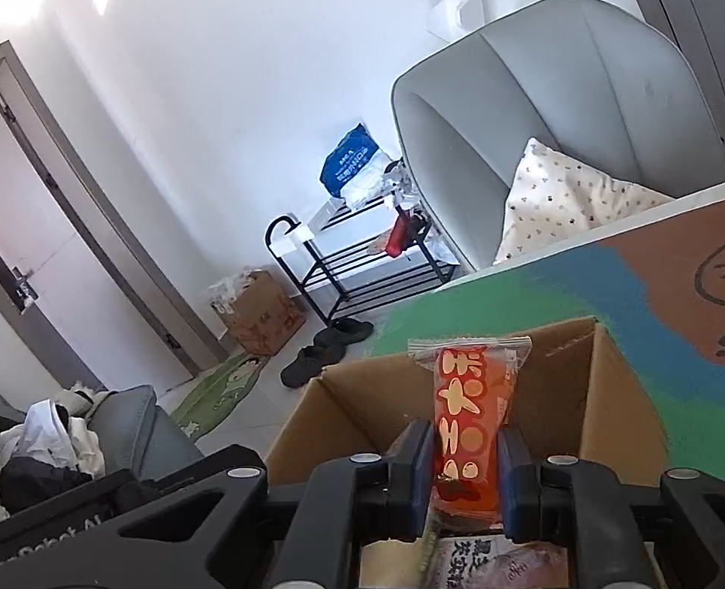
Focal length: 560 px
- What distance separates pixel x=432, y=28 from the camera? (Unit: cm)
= 159.4
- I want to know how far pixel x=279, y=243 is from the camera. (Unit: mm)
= 2125
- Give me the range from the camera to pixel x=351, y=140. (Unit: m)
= 1.941
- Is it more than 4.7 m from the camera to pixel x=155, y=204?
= no
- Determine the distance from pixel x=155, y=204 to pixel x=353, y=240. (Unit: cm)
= 103.8
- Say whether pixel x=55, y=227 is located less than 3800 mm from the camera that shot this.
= yes
